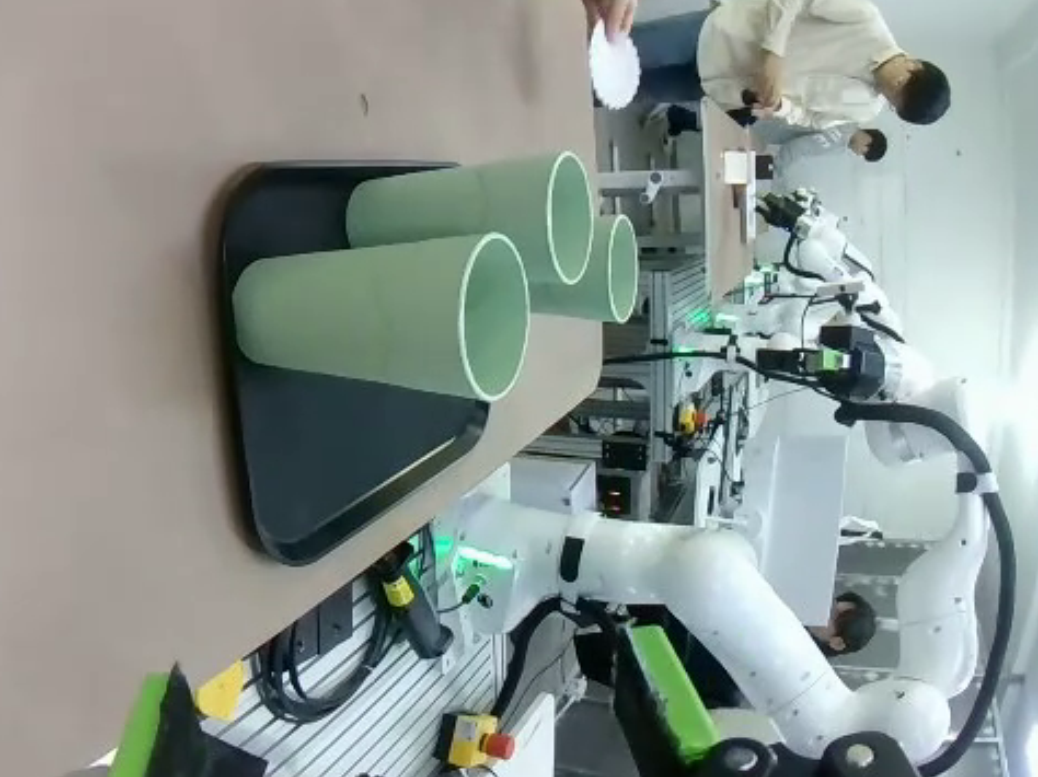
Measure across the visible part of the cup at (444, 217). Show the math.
Physical size ≈ 17.1 cm
Edges: (347, 217), (592, 217)
Size in the image = 592 - 347 = 245 px
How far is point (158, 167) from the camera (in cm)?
40.3
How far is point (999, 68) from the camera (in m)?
3.77
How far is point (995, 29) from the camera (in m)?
3.38
